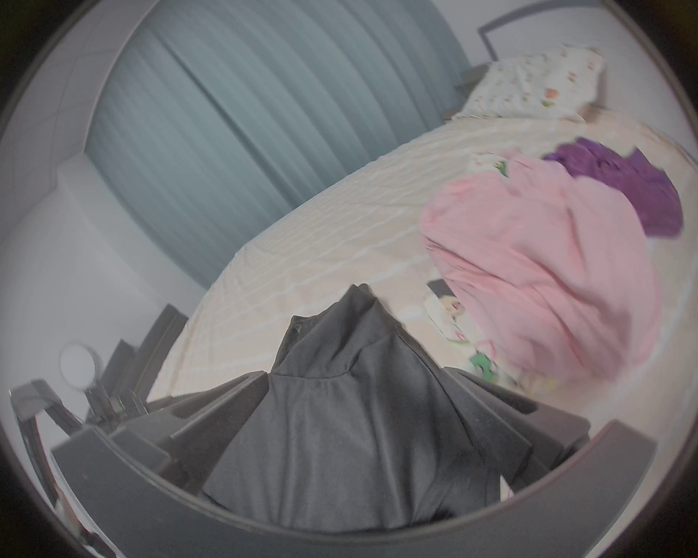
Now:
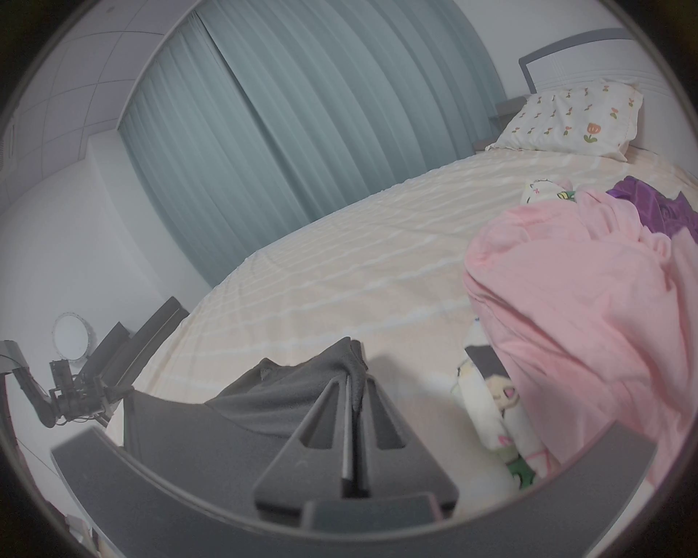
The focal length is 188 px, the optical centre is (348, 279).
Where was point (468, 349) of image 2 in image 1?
[429, 283]
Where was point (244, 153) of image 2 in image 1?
[217, 151]
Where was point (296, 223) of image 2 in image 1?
[278, 212]
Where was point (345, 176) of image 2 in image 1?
[320, 160]
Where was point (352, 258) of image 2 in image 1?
[339, 235]
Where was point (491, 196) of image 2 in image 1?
[454, 168]
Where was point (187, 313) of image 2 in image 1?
[186, 316]
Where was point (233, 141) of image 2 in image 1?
[204, 141]
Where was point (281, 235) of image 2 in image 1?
[265, 226]
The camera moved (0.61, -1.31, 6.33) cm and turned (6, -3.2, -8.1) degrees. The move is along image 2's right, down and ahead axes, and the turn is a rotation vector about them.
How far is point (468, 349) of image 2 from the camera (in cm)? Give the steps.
In image 1: (429, 283)
Lens distortion: too large to triangulate
Estimated depth ≈ 11.1 cm
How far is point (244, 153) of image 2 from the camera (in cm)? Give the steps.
In image 1: (217, 151)
Lens distortion: too large to triangulate
Estimated depth ≈ 115.0 cm
